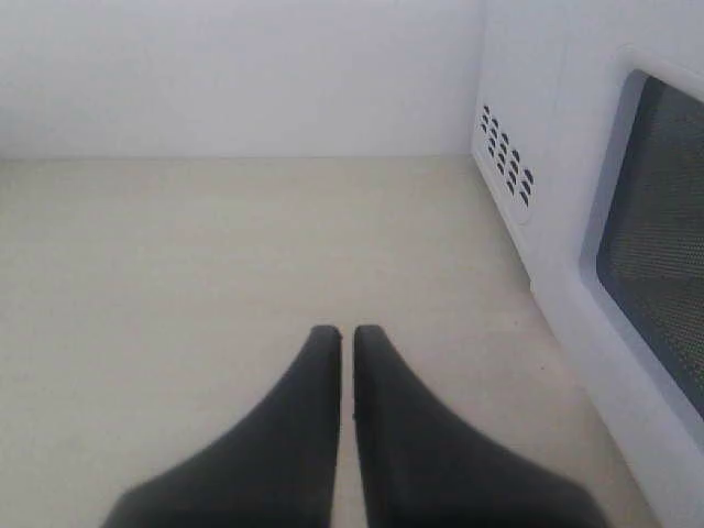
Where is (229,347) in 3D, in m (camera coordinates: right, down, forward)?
(-0.087, 0.078, 0.392)

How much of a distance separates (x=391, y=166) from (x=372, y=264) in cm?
20.9

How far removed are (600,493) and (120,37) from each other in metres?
0.603

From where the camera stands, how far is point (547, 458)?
31.2 cm

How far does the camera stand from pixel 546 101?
1.284 feet

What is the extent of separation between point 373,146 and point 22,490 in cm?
48.5

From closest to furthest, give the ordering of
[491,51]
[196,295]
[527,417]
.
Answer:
[527,417], [196,295], [491,51]

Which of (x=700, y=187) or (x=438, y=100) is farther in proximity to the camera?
(x=438, y=100)

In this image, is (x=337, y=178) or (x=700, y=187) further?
(x=337, y=178)

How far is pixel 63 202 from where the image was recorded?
0.579 m

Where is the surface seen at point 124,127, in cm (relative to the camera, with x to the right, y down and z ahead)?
(-26.9, -13.5, 65.2)

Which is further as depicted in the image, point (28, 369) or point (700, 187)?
point (28, 369)

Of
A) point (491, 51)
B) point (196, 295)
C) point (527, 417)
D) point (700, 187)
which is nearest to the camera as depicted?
point (700, 187)

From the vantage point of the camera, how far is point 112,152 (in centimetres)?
67.2

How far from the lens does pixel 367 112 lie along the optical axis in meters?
0.634

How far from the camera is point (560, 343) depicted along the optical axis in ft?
1.268

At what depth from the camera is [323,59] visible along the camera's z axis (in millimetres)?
600

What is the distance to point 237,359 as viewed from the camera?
381 millimetres

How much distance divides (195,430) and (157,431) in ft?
0.073

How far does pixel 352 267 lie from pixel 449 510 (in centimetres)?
42.3

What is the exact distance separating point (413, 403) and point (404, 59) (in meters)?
0.564

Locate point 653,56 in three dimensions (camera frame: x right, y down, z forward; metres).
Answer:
(0.145, -0.087, 0.260)

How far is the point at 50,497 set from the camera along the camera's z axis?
294 millimetres
